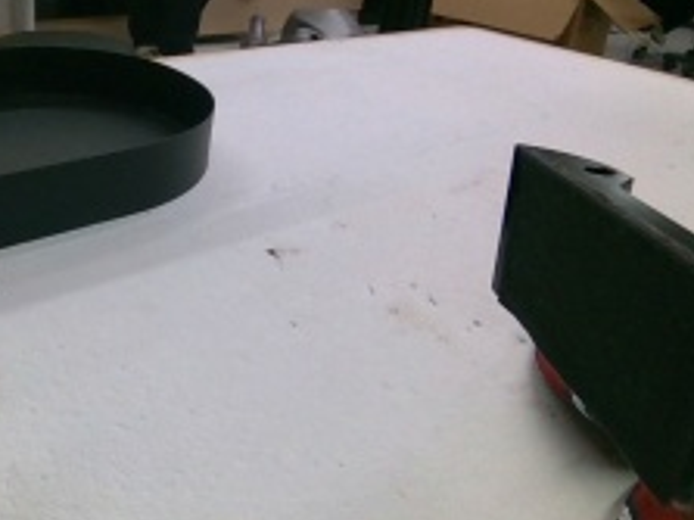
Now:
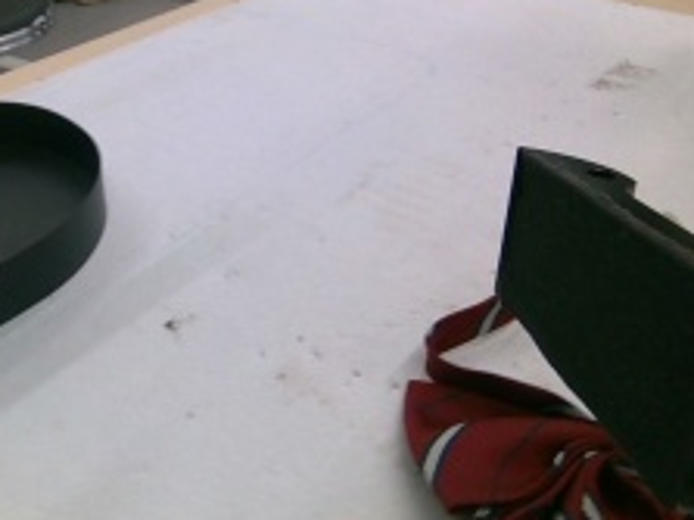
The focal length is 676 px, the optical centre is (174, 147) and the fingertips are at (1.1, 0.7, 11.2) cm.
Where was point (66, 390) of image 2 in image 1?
[160, 283]
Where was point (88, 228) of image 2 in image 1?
[189, 163]
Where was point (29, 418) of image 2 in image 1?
[120, 297]
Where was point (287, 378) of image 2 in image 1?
[400, 313]
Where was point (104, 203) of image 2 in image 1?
[206, 151]
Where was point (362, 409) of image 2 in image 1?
[485, 352]
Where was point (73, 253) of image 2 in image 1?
[171, 179]
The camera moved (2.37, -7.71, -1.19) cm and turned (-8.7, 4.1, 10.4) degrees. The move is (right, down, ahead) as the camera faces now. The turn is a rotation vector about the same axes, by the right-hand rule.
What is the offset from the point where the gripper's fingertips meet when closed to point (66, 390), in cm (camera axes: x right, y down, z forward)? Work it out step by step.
Match in image 1: (160, 283)
Lens distortion: small
Corrected for the turn = (160, 283) rotated by (8.7, -4.1, -10.4) degrees = (128, 184)
Parallax in y = 184 - 390 = -206 px
Pixels from centre = 184 - 147 = 37 px
Depth = (focal length · move down - pixels from centre · move ahead) / parallax = (676 · (-7.71) - 37 · (-1.19)) / (-206) = (-5211.96 - (-44.03)) / (-206) = -5167.93 / (-206) = 25.1 cm
Right of the camera = (x - centre x) · depth / focal length = (66 - 174) · 25.1 / 676 = -4.0 cm
Down from the camera = (y - centre y) · depth / focal length = (390 - 147) · 25.1 / 676 = 9.0 cm
From the fingertips = (right, down, depth) - fingertips = (-4.0, 9.0, 25.1) - (1.1, 0.7, 11.2) = (-5.1, 8.3, 13.9) cm
Between the fingers? no
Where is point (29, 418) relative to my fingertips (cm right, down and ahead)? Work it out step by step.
Match in image 1: (120, 297)
Lens distortion: small
Corrected for the turn = (120, 297) rotated by (8.7, -4.1, -10.4) degrees = (91, 205)
Parallax in y = 205 - 418 = -213 px
Pixels from centre = 205 - 147 = 58 px
Depth = (focal length · move down - pixels from centre · move ahead) / parallax = (676 · (-7.71) - 58 · (-1.19)) / (-213) = (-5211.96 - (-69.02)) / (-213) = -5142.94 / (-213) = 24.1 cm
Right of the camera = (x - centre x) · depth / focal length = (29 - 174) · 24.1 / 676 = -5.2 cm
Down from the camera = (y - centre y) · depth / focal length = (418 - 147) · 24.1 / 676 = 9.7 cm
From the fingertips = (right, down, depth) - fingertips = (-5.2, 9.7, 24.1) - (1.1, 0.7, 11.2) = (-6.3, 9.0, 12.9) cm
Between the fingers? no
